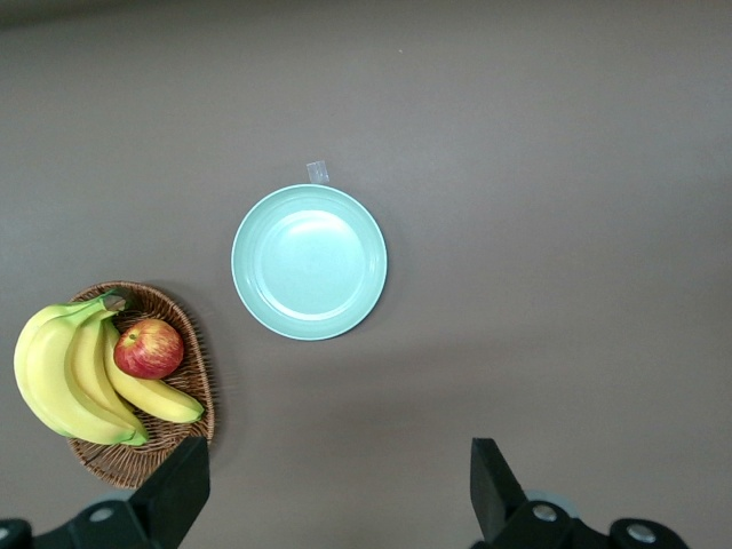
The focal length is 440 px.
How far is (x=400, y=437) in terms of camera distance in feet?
1.96

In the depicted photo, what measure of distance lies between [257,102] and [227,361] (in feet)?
1.14

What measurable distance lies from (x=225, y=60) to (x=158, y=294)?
1.040 feet

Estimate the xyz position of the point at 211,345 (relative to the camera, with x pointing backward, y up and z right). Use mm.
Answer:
(-600, -90, -215)

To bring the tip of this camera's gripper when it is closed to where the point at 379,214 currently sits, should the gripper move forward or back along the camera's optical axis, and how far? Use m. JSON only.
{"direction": "forward", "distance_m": 0.415}

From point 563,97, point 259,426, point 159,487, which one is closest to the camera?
point 159,487

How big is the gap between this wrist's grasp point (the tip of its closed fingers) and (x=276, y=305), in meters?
0.43

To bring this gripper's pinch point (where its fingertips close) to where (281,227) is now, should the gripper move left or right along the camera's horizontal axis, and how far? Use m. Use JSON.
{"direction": "left", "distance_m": 0.104}

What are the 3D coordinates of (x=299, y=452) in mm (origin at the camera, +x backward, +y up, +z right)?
(-605, -236, -96)

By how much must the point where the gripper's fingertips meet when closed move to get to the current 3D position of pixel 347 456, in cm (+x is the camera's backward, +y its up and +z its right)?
(-43.7, -17.9, -2.0)

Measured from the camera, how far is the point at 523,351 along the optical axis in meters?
0.58

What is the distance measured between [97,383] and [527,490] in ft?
1.86

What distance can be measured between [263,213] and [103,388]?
0.29m

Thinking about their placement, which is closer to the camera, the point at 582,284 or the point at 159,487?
the point at 159,487

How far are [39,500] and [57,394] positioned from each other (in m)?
0.26

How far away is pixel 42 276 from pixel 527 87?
695mm

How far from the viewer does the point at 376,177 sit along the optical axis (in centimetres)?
57.7

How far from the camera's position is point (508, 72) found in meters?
0.56

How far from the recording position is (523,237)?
0.57m

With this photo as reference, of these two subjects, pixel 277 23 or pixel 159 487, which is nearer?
pixel 159 487

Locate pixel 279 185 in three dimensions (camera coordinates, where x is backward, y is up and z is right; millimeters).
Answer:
(-583, 123, -118)

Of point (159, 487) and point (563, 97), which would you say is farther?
point (563, 97)

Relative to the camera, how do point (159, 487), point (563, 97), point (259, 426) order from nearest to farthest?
point (159, 487)
point (563, 97)
point (259, 426)

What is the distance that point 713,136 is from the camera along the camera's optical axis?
0.56 meters

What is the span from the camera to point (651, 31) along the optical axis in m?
0.55

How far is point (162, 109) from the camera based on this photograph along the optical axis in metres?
0.58

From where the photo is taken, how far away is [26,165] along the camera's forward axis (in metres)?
0.60
